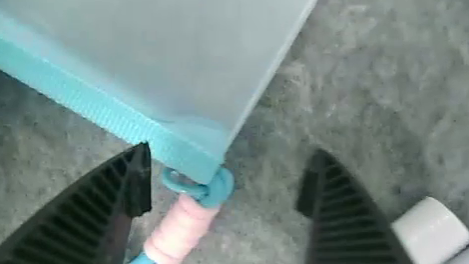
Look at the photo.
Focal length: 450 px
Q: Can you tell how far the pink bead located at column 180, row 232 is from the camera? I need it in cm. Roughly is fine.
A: 17 centimetres
